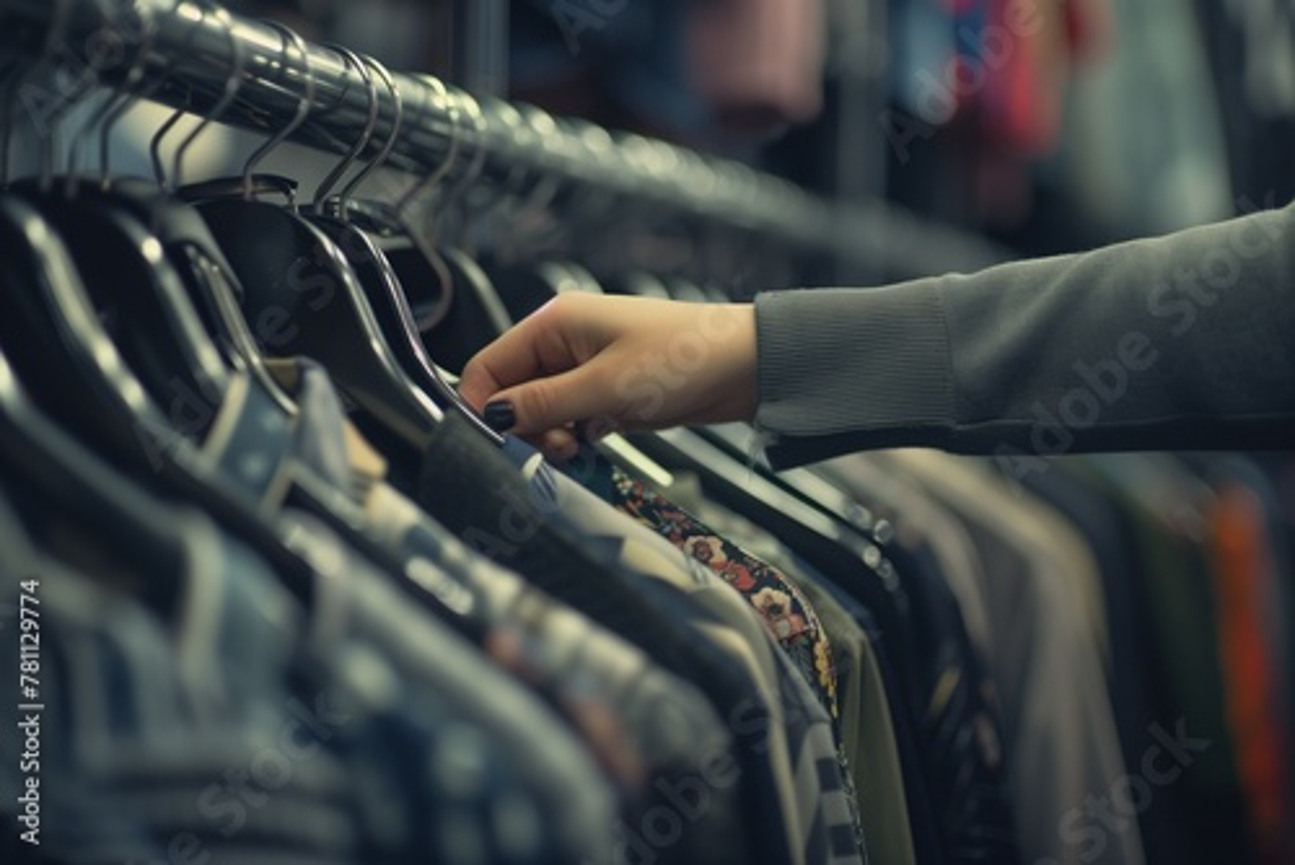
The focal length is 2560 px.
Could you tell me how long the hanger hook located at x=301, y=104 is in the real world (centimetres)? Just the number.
6.9
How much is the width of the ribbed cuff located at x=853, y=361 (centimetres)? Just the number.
8.1
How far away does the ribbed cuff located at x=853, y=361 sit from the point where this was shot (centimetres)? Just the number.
111.2
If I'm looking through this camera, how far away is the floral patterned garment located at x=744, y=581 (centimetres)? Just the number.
101.6
